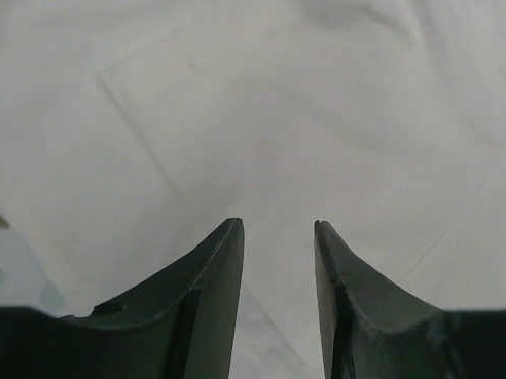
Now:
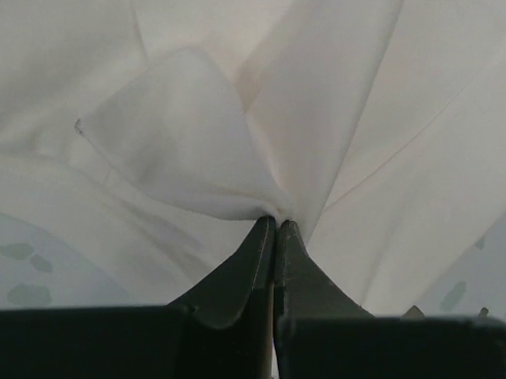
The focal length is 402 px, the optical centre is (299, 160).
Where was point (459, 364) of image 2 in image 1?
on the gripper
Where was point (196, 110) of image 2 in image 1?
hidden
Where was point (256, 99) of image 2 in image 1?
hidden
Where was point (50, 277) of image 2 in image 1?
out of view
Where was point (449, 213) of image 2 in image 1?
out of view
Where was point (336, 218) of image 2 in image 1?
hidden
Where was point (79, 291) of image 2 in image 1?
out of view
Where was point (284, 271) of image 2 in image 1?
on the gripper
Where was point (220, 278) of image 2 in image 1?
on the gripper
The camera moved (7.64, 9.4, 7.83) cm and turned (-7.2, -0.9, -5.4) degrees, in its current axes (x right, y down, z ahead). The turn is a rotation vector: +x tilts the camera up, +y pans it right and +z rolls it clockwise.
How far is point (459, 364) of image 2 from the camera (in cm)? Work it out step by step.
Same point in image 1: it moves with the camera, so can't triangulate
Depth: about 3.1 cm
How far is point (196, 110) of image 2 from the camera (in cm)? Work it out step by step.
Same point in image 1: hidden, so can't triangulate
Depth: about 17.6 cm
